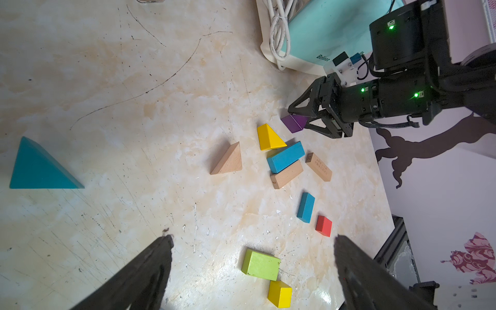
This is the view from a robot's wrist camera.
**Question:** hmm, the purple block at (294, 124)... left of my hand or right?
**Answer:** right

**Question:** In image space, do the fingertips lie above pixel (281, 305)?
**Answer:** yes

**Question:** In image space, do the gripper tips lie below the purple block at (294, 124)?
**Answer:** yes

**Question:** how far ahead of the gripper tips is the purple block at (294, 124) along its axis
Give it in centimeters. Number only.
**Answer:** 27.0

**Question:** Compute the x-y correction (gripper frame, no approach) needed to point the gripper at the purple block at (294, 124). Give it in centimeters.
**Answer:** right 9.0, then down 2.8

